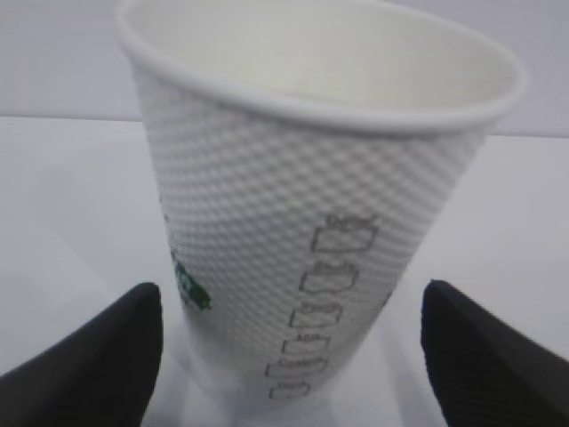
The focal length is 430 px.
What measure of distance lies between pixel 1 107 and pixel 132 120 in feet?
0.276

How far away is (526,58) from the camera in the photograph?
34.7 cm

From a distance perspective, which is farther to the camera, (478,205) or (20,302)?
(478,205)

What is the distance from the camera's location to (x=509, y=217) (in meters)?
0.280

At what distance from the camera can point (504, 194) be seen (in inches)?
11.94

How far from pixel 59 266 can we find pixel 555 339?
222mm

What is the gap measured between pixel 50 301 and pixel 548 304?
0.743 ft

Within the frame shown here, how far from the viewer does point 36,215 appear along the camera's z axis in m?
0.214

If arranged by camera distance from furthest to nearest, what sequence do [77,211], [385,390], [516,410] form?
[77,211]
[385,390]
[516,410]

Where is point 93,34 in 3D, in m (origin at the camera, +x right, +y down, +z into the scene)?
(-0.124, -0.107, 0.282)

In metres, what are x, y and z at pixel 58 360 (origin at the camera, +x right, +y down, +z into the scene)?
(-0.042, 0.029, 0.080)

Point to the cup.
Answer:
[310, 196]

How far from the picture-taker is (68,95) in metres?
0.302

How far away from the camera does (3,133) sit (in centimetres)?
26.9

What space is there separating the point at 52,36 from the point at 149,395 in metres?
0.254

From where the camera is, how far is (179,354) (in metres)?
0.163

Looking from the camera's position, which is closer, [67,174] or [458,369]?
[458,369]

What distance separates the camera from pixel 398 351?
0.174 m
